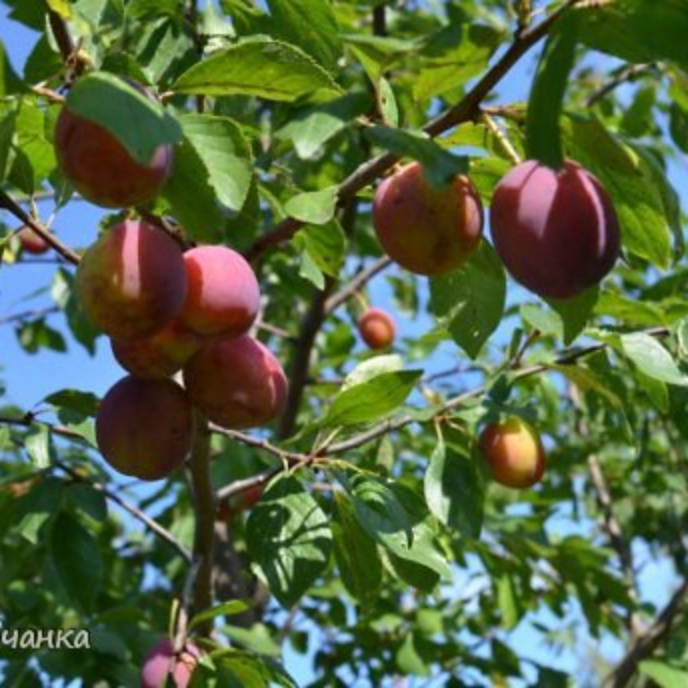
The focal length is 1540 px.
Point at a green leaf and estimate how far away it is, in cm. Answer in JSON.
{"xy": [257, 73], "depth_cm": 47.1}
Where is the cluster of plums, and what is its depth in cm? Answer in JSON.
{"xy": [165, 317], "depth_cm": 47.0}
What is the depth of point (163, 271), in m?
0.469
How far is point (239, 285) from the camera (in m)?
0.496
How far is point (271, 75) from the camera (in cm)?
47.2
